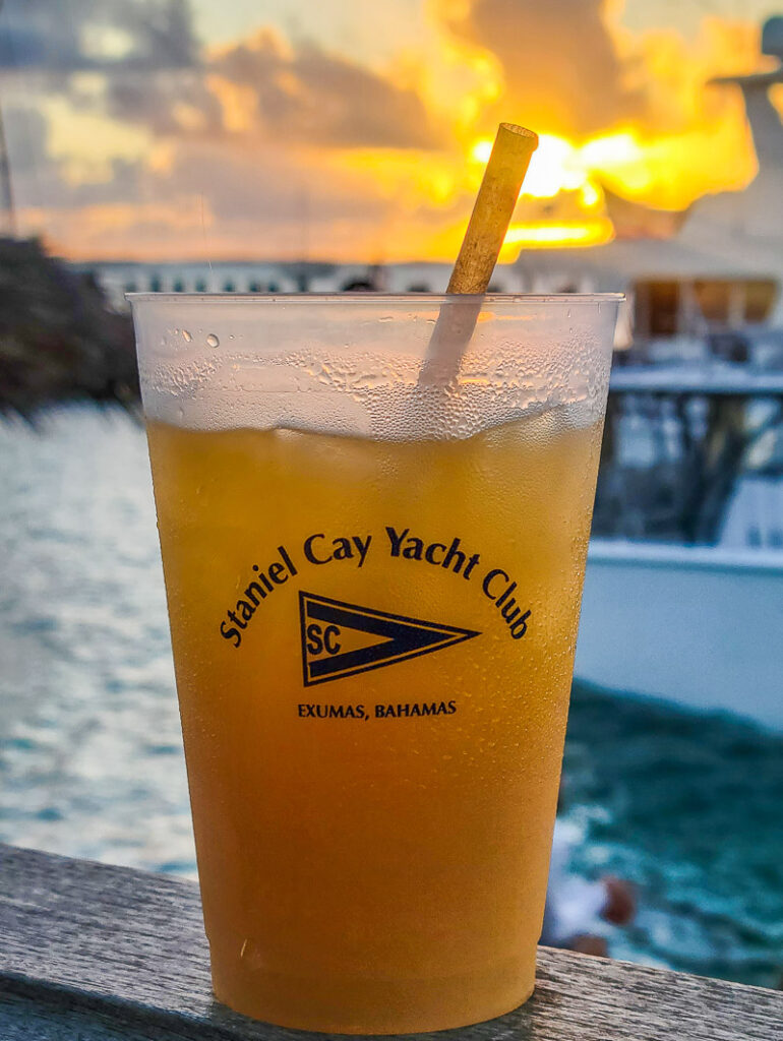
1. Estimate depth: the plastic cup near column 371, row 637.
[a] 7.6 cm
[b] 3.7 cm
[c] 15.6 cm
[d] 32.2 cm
d
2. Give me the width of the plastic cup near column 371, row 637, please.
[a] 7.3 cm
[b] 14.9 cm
a
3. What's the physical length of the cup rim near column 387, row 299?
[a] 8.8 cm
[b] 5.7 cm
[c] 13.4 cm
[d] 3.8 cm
a
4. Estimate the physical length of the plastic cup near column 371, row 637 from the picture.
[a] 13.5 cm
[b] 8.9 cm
a
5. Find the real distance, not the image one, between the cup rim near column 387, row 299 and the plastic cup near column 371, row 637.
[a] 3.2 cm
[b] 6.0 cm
b
